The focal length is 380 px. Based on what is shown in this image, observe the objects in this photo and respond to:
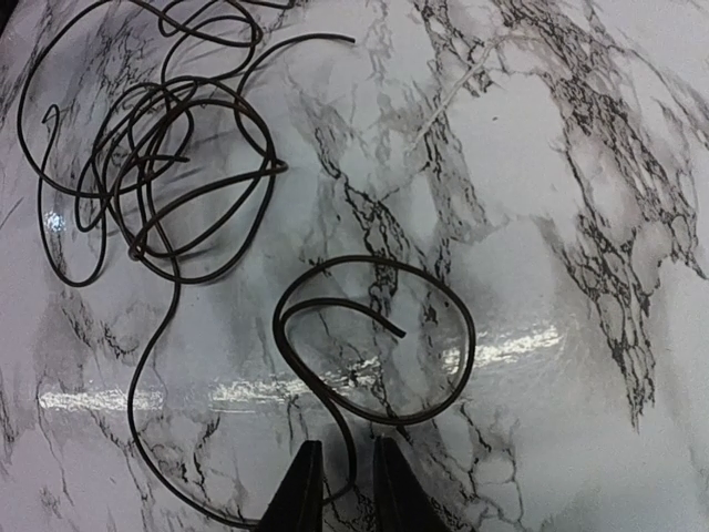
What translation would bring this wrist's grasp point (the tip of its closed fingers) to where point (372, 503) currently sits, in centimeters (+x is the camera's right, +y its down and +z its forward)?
(0.7, 1.9, 0.4)

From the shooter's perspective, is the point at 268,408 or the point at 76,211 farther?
the point at 76,211

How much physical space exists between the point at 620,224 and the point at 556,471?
80mm

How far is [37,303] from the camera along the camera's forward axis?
0.135m

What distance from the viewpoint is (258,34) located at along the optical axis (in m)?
0.142

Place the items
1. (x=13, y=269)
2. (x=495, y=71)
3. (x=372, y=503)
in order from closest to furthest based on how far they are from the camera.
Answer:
1. (x=372, y=503)
2. (x=495, y=71)
3. (x=13, y=269)

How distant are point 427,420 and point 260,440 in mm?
51

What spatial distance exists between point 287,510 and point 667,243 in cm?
13.6

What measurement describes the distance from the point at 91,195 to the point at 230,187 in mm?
64

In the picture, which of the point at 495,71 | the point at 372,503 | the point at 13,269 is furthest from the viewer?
the point at 13,269

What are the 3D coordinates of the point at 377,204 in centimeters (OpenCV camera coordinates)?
(1.0, -1.8, 11.7)

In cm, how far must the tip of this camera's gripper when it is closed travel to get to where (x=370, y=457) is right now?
1.1

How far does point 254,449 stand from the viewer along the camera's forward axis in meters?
0.107

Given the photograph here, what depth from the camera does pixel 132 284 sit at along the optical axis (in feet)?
0.416

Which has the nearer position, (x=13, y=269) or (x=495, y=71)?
(x=495, y=71)

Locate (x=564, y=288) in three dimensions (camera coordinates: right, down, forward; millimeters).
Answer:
(66, 8, 102)

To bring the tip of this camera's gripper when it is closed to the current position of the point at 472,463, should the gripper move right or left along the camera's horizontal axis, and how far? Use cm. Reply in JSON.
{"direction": "right", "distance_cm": 3.6}

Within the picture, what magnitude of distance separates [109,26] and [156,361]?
0.202 m

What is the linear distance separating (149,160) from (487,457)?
0.155 m

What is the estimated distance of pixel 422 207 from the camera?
11.4 cm

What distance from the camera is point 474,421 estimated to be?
99mm

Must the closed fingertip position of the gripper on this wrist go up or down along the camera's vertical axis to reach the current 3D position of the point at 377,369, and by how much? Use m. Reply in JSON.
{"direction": "up", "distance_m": 0.021}

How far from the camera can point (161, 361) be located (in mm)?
118

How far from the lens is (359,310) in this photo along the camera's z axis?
4.37 inches

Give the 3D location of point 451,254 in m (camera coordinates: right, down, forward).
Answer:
(0.031, -0.003, 0.110)

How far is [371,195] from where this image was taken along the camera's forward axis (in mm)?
118

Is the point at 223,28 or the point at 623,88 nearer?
the point at 623,88
